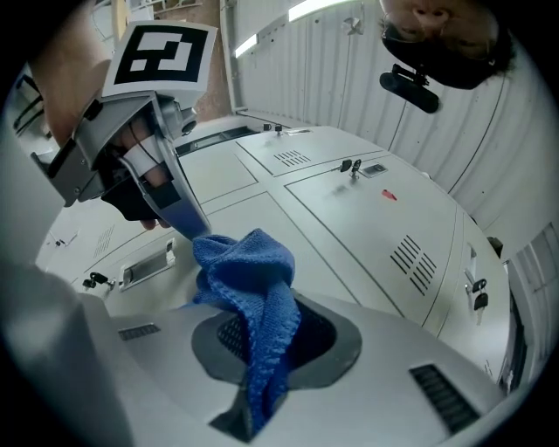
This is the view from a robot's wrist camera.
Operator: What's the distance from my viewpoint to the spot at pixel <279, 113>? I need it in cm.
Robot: Approximately 229.9 cm.
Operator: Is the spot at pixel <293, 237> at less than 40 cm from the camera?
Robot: Yes.
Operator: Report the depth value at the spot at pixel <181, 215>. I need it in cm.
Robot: Approximately 9.7 cm.
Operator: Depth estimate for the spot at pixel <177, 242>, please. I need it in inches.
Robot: Approximately 5.7 in.
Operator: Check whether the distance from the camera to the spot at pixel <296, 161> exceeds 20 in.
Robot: No.
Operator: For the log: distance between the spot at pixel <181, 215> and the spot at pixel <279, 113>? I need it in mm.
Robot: Approximately 3171 mm.
